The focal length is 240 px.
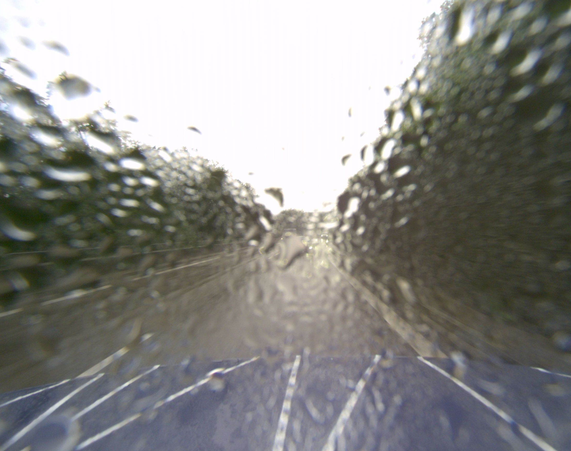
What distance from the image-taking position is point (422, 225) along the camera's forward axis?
653 centimetres

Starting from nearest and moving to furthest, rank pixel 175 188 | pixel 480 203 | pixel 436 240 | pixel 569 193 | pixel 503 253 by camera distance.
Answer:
1. pixel 569 193
2. pixel 503 253
3. pixel 480 203
4. pixel 436 240
5. pixel 175 188

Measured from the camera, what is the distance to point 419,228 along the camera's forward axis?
6.67 meters

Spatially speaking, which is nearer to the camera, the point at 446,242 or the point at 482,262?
the point at 482,262

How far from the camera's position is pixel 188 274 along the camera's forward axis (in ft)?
35.5

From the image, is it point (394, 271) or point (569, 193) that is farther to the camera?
point (394, 271)

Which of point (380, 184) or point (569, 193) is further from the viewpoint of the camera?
point (380, 184)

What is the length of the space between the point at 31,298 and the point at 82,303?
1694mm

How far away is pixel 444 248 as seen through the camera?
5151mm

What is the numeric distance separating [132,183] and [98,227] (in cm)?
1138

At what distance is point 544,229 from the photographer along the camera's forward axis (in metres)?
3.06

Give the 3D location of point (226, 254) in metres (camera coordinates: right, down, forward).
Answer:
(-5.21, 2.66, 21.39)

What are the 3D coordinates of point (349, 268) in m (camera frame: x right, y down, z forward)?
(2.99, 2.01, 10.78)

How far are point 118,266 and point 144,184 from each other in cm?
2453

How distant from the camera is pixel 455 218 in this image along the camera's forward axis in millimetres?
5088

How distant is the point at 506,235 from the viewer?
3641mm

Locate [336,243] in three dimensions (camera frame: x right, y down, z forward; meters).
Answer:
(6.09, 2.23, 27.64)

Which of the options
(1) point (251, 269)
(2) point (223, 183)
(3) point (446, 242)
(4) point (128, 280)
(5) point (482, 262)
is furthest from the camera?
(2) point (223, 183)

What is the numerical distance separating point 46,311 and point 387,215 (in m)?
11.1

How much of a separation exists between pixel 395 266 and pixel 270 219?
59787mm

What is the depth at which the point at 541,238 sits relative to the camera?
3047 mm

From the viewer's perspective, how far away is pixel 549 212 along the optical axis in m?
3.03

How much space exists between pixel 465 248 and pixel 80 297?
10105 mm
